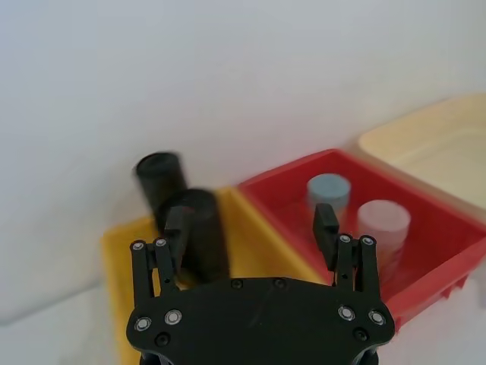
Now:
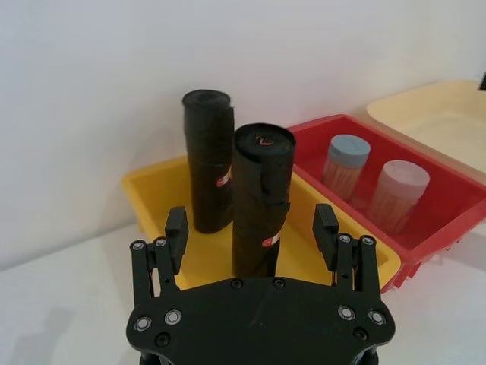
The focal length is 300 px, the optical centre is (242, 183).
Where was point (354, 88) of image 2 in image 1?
[341, 121]
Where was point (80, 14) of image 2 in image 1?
[30, 106]
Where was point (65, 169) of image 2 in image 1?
[42, 237]
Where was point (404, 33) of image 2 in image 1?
[390, 58]
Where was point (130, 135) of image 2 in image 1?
[100, 200]
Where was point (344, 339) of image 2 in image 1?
on the gripper
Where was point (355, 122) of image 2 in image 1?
[344, 156]
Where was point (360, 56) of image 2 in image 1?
[340, 90]
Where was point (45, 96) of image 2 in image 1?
[12, 178]
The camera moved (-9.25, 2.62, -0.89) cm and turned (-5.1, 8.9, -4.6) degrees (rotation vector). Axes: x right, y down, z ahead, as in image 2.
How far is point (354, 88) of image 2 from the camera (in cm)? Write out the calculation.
Same point in image 1: (341, 121)
Lens distortion: small
With the camera's turn undone = (341, 121) rotated by (5.1, -8.9, 4.6) degrees = (299, 102)
Parallax in x = 299 - 354 = -55 px
Pixels from centre = 299 - 242 = 57 px
Depth = (focal length * move right - pixels from centre * move ahead) / parallax = (300 * (-9.25) - 57 * (-0.89)) / (-55) = (-2775 - (-50.73)) / (-55) = -2724.27 / (-55) = 49.5 cm
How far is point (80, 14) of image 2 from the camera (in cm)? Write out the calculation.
Same point in image 1: (30, 106)
Lens distortion: small
With the camera's turn undone = (30, 106) rotated by (5.1, -8.9, 4.6) degrees = (-49, 42)
Parallax in x = -49 - 80 = -129 px
Pixels from centre = -49 - 242 = -291 px
Depth = (focal length * move right - pixels from centre * move ahead) / parallax = (300 * (-9.25) - (-291) * (-0.89)) / (-129) = (-2775 - 258.99) / (-129) = -3033.99 / (-129) = 23.5 cm
